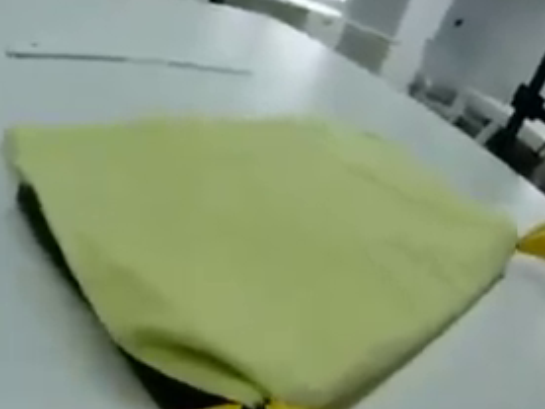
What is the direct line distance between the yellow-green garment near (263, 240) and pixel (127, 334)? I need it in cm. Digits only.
9.8
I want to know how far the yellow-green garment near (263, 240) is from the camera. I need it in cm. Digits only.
21.4
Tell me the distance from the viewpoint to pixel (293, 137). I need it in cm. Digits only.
34.4
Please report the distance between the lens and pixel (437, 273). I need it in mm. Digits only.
244
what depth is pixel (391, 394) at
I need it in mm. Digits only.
167
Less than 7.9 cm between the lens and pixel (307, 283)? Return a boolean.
False
